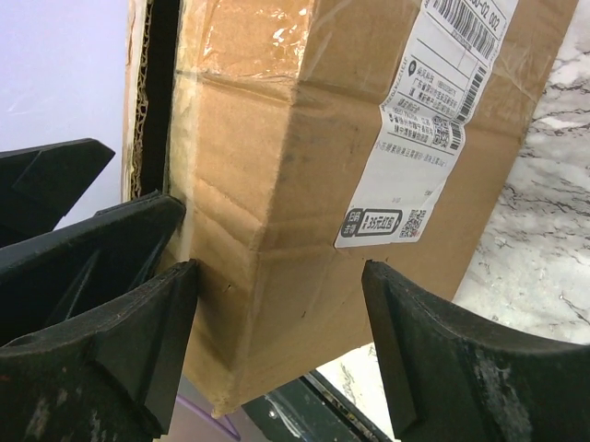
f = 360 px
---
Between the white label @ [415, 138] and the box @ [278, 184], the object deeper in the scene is the white label.
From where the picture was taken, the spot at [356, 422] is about 37 centimetres away.
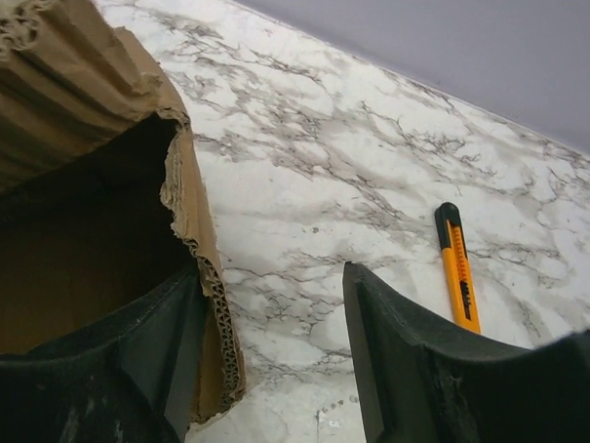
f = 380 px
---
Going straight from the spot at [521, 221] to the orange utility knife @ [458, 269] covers 14 centimetres.
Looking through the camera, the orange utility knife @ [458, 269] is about 41 centimetres away.
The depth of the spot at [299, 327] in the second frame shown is 36 centimetres.
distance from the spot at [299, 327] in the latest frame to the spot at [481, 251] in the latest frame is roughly 23 centimetres
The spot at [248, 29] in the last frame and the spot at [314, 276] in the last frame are 36 centimetres apart.
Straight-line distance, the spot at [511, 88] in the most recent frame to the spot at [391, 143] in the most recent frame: 20 centimetres.
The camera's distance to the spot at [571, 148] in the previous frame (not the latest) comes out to 22 centimetres.
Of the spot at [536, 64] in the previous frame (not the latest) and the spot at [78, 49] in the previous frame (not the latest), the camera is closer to the spot at [536, 64] in the previous frame (not the latest).
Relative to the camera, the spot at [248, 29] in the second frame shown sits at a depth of 53 centimetres.
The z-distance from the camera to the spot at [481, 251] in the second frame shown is 44 centimetres.
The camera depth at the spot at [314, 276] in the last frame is 38 centimetres.
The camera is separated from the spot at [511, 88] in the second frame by 52 centimetres.
